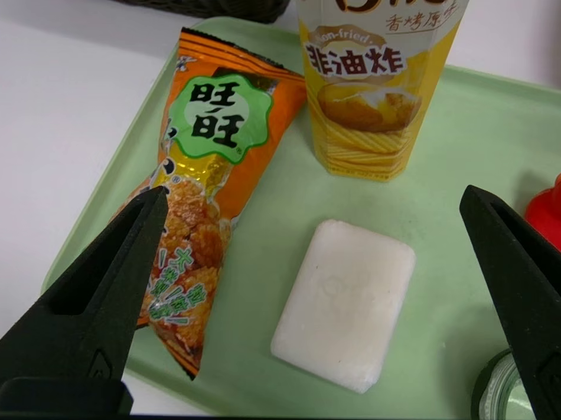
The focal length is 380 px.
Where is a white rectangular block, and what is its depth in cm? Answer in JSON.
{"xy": [338, 320], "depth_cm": 20.8}
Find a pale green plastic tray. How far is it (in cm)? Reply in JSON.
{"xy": [511, 131], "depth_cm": 26.2}
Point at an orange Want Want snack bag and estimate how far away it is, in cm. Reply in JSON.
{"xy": [235, 101], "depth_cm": 24.4}
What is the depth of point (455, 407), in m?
0.211
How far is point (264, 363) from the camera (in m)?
0.231
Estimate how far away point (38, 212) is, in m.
0.285
